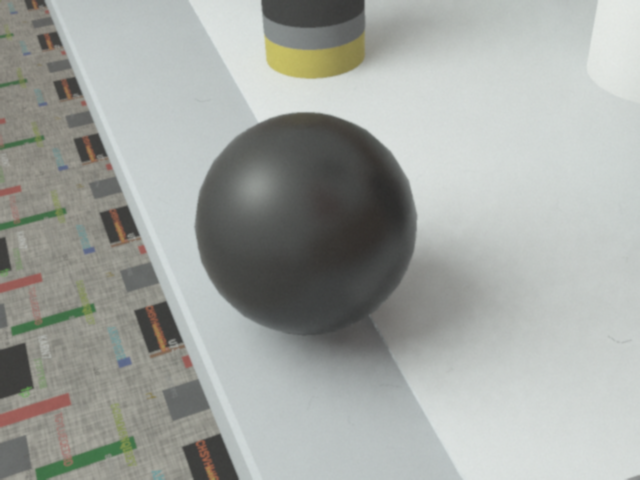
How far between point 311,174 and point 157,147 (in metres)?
0.154

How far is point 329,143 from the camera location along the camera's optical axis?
22.5cm

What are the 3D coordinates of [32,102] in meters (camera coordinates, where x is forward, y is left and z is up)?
(1.700, 0.592, 0.283)

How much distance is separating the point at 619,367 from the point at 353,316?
81mm

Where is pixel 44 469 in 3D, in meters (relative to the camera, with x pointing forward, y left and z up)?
(0.975, 0.325, -0.271)

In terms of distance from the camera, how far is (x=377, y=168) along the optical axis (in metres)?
0.227

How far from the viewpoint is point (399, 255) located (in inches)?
9.13

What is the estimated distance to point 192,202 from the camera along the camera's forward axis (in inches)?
12.68

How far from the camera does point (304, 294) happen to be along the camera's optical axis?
0.223m

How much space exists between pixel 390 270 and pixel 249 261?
40 millimetres

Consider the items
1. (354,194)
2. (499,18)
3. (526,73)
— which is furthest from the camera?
(499,18)

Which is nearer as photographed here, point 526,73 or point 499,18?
point 526,73

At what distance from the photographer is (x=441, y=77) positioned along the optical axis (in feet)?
1.288

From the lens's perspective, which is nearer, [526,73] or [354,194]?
[354,194]

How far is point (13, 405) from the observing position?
105.5cm

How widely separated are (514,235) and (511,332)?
0.050 metres

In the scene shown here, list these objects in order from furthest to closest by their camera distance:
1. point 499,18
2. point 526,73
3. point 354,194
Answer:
point 499,18
point 526,73
point 354,194

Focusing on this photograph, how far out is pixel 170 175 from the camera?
0.338 meters

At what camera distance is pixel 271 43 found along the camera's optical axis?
0.397m

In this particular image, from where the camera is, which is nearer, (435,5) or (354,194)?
(354,194)

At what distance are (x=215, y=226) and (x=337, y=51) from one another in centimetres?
18.8

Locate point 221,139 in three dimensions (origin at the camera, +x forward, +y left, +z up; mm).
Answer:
(359, 43, 44)

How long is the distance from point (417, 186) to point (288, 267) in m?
0.116
